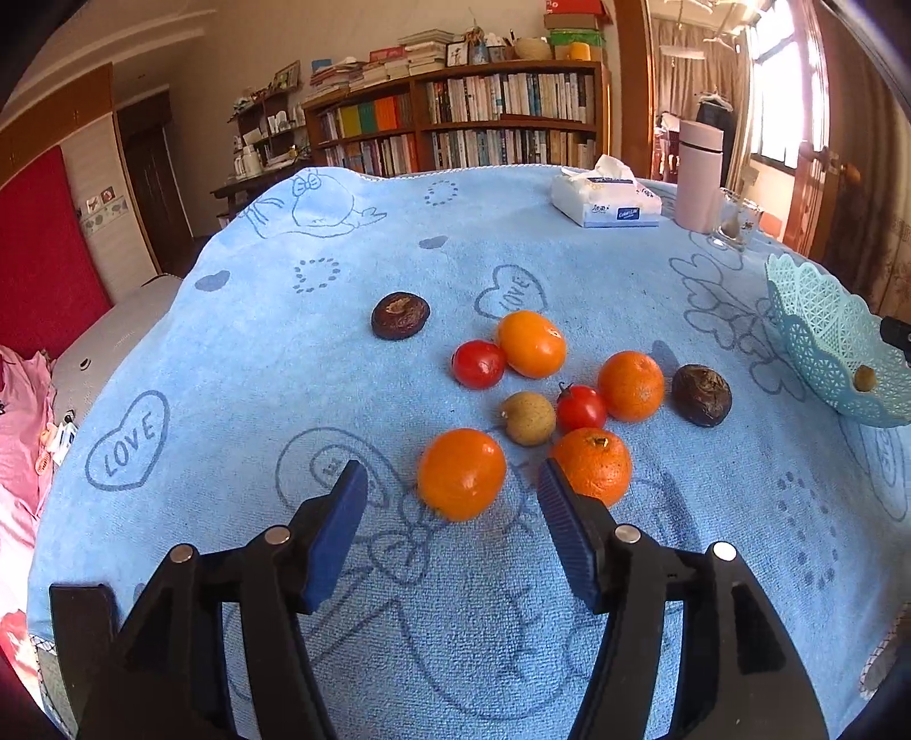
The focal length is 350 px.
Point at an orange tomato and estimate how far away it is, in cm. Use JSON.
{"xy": [463, 466], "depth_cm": 13.6}
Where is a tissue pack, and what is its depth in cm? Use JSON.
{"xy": [605, 196], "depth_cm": 34.8}
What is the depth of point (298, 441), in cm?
18.4
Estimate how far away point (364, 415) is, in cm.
19.7
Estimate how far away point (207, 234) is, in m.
3.396
